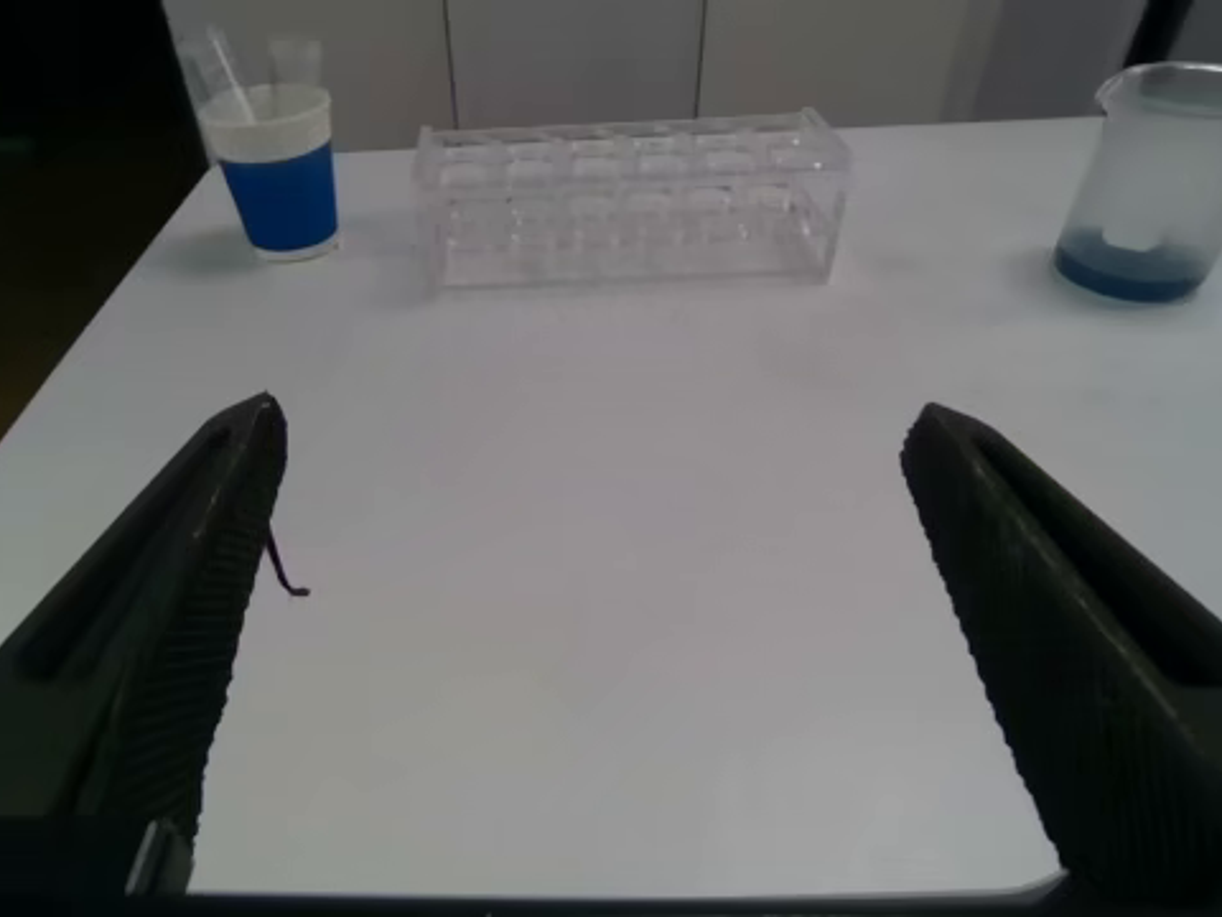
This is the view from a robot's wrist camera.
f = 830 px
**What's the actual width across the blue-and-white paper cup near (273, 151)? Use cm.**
Around 6.3 centimetres.

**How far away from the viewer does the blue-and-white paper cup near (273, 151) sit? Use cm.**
Around 48.2 centimetres.

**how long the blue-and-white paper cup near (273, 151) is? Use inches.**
Around 4.1 inches.

